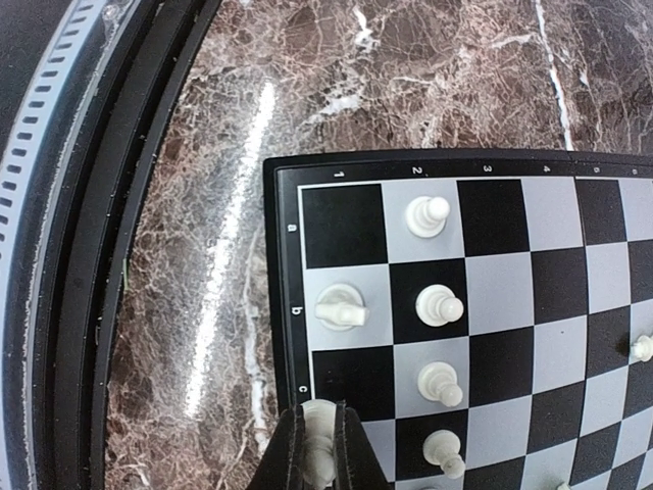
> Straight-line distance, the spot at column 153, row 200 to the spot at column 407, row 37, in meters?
0.153 meters
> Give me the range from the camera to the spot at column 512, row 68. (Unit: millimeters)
153 millimeters
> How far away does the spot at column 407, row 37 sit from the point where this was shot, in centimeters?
15.6 centimeters
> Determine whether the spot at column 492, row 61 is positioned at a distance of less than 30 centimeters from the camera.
Yes
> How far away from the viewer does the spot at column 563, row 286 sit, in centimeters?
12.8 centimeters
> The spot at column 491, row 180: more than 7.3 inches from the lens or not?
No
